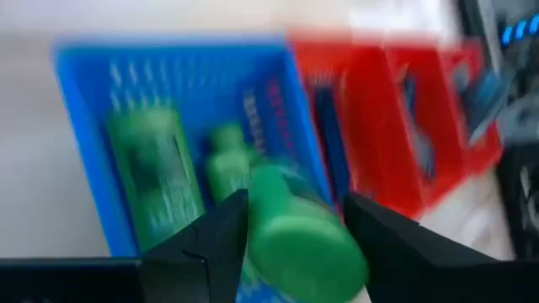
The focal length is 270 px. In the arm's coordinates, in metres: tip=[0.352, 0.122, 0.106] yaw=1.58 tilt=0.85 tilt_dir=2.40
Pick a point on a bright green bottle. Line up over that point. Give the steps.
Bright green bottle: at (290, 223)
Where the gripper would land: (198, 208)
Offset right in the picture ≈ -0.023 m, ignoring height (the point only appears right of the landing spot because of the viewpoint)
Offset up in the picture ≈ -0.008 m
Picture right, in the arm's axes = (cos(yaw), sin(yaw)) = (cos(1.58), sin(1.58)) = (-0.009, 1.000)
Picture up, in the arm's axes = (-sin(yaw), cos(yaw)) = (-1.000, -0.009)
Move = offset right · picture right + offset up · picture up = -0.023 · (-0.009, 1.000) + (-0.008) · (-1.000, -0.009) = (0.008, -0.023) m
Target = tip + move = (0.352, 0.122) + (0.008, -0.023) = (0.360, 0.099) m
Distance to move = √(0.008² + (-0.023)²) = 0.024 m
Lined up before the move (within 0.02 m)? 0.024 ≥ 0.02, so no
